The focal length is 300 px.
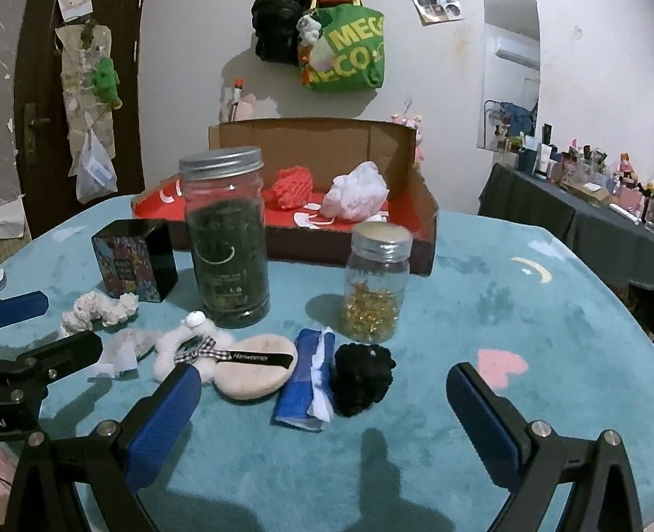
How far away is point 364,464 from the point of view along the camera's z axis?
0.416 feet

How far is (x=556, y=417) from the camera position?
0.137 metres

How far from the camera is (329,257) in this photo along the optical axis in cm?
30.3

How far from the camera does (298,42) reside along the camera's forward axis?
918 millimetres

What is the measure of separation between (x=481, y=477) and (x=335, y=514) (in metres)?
0.079

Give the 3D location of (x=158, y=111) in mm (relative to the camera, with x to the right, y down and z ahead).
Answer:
(-904, -850, 1267)

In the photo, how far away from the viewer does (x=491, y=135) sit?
43.33 inches

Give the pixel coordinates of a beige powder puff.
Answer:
(256, 370)

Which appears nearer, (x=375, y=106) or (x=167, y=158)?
(x=375, y=106)

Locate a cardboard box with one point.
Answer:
[424,215]

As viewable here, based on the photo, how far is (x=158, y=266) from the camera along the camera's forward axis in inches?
9.15

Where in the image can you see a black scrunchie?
(362, 378)

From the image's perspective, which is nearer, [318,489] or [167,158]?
[318,489]

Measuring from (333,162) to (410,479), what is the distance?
1.584 feet

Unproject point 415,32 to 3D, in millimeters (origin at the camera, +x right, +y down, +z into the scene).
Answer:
(381, -1000, 944)

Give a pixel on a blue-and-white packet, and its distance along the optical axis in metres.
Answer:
[305, 385], 0.155 metres

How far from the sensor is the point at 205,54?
1.100 m

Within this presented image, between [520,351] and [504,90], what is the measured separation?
1.324m

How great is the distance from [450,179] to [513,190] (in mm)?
334

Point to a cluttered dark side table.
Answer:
[614, 219]

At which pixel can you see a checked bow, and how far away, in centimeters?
(203, 349), 17.4 centimeters

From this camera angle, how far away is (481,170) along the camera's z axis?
1.186 m

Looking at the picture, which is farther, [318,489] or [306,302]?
[306,302]
